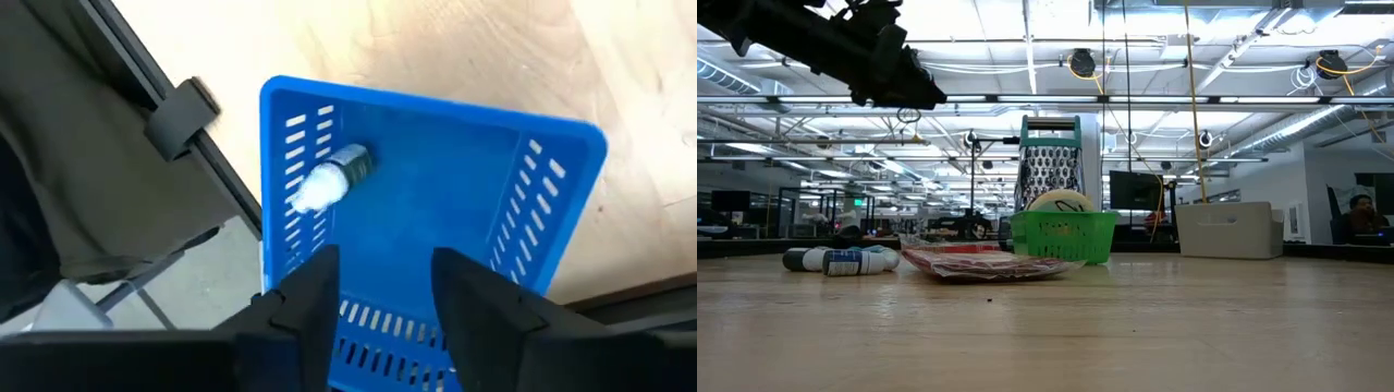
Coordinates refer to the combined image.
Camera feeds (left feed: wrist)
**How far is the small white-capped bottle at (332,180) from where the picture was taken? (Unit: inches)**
6.2 inches.

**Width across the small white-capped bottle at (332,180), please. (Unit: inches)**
0.7 inches.

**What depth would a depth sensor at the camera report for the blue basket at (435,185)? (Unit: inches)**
7.3 inches.

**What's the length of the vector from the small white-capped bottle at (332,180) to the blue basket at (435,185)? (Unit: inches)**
2.3 inches.

